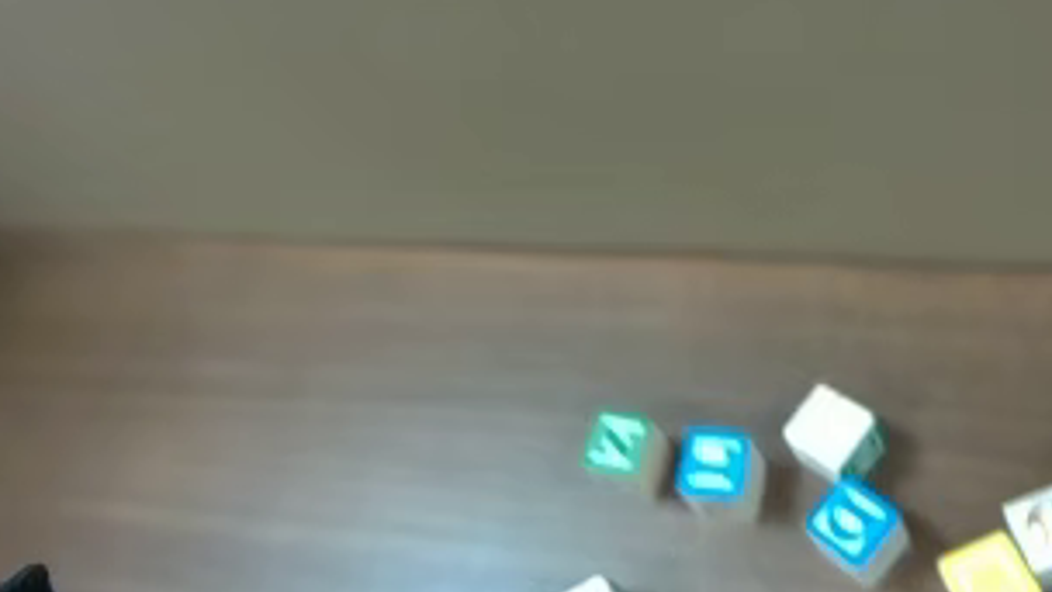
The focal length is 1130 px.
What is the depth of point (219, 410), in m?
0.68
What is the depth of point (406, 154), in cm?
61.0
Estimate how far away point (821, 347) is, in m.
0.55
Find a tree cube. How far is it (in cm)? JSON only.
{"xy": [856, 524], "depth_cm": 46.7}
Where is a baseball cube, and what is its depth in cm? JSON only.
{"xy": [984, 572], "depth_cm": 43.7}
